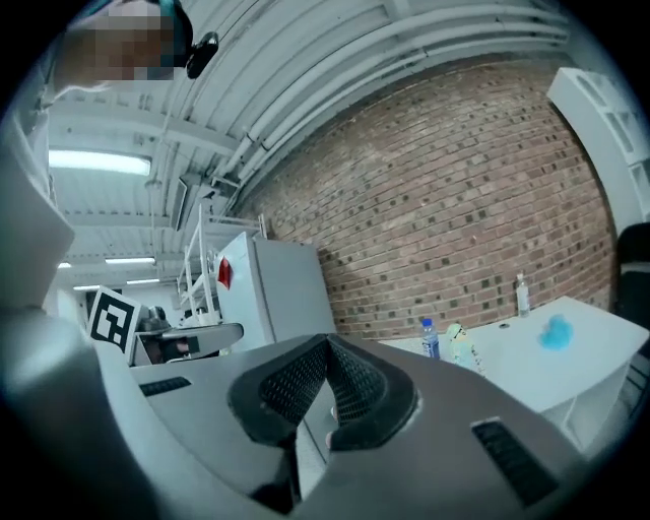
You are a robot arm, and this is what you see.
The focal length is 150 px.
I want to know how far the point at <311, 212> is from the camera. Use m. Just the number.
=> 1.192
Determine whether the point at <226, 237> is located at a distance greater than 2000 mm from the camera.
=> no
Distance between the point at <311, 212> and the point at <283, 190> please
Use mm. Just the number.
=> 451
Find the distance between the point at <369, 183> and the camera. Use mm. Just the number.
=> 916
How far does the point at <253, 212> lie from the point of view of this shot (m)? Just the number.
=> 1.705
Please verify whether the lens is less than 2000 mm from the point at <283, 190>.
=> yes
